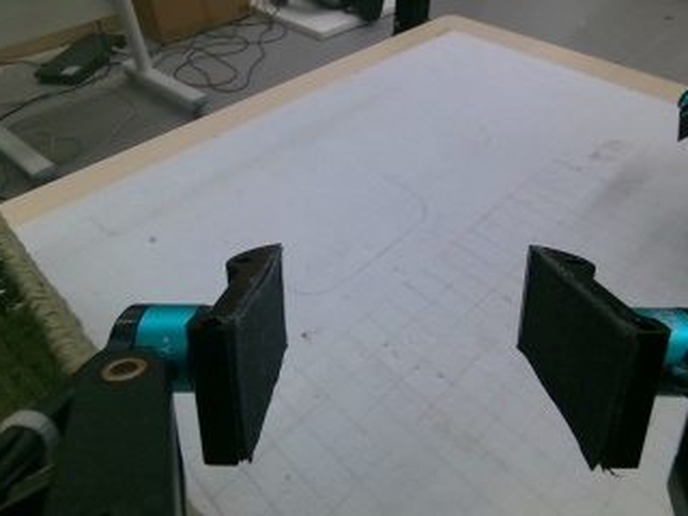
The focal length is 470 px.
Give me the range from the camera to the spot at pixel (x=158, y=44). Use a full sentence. The camera's distance to the spot at pixel (x=158, y=44) comes out to 222.7 cm.
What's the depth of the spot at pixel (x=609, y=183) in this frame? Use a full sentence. The spot at pixel (x=609, y=183) lies at roughly 40.8 cm from the camera.
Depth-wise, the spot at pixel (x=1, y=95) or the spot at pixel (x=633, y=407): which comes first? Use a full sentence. Of the spot at pixel (x=1, y=95) and the spot at pixel (x=633, y=407), the shallower in depth is the spot at pixel (x=633, y=407).
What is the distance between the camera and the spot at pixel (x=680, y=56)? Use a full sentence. In this image, the depth of the spot at pixel (x=680, y=56) is roughly 207.2 cm.
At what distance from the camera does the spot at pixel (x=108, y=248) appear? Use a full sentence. The camera sees the spot at pixel (x=108, y=248) at a depth of 36.6 cm.
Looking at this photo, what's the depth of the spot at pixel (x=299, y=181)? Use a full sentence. The distance between the lens and the spot at pixel (x=299, y=181) is 41.9 cm.
